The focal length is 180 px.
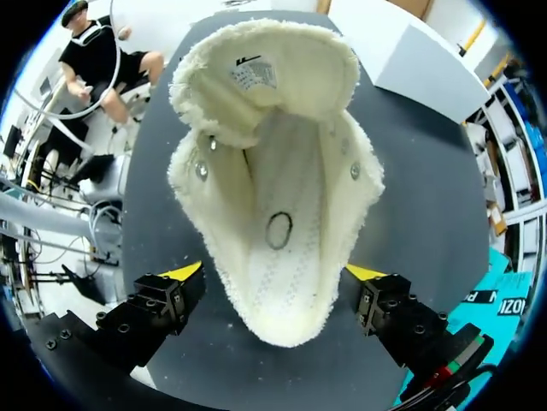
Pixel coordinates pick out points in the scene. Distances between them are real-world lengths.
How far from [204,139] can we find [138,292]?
3.31 inches

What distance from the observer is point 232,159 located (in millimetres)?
123

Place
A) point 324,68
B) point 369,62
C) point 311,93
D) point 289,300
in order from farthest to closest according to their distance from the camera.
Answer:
point 369,62 → point 289,300 → point 311,93 → point 324,68

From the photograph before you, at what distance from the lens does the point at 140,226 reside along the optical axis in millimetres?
160

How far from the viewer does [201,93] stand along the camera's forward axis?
0.067 m

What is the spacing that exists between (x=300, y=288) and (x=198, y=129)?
0.460 ft

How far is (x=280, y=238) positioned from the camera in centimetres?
15.5

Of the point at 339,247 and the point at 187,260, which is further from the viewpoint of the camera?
the point at 187,260

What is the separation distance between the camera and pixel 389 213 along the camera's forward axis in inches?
6.78

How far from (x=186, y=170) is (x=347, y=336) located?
0.206 metres

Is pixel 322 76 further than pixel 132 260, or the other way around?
pixel 132 260

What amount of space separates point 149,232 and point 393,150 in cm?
30.7

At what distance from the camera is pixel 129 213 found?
0.163m

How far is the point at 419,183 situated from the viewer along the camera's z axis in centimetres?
18.2

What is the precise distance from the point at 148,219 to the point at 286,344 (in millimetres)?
179

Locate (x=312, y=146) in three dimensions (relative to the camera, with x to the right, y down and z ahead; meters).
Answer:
(0.039, -0.058, 0.176)

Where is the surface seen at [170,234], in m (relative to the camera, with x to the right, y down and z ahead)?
(-0.104, 0.031, 0.160)

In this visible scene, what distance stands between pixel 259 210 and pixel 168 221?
0.095 metres

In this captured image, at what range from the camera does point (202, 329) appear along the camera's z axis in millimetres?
141

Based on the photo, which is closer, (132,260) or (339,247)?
(339,247)

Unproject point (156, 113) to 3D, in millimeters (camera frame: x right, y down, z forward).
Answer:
(-165, -127, 194)

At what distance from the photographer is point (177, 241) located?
0.522ft

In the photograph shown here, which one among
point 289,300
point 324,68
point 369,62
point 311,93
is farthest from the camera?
point 369,62
